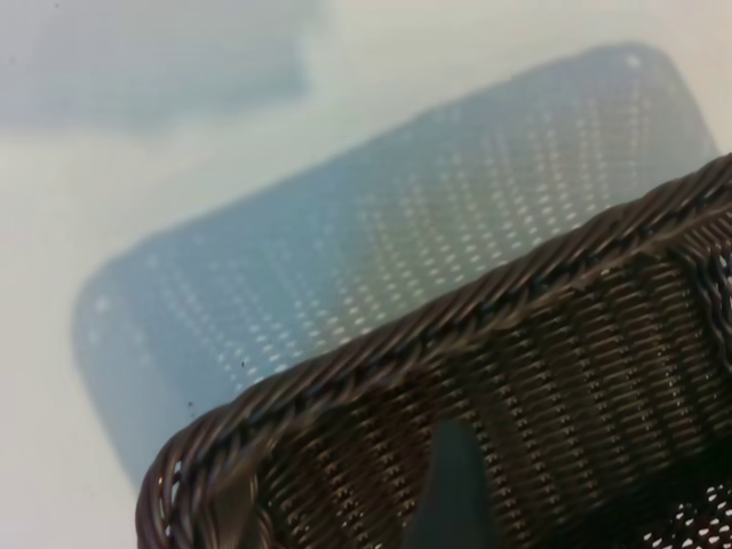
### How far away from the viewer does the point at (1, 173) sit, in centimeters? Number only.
26

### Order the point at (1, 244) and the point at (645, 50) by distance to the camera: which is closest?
point at (1, 244)

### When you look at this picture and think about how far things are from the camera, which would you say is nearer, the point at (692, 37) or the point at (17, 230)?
point at (17, 230)

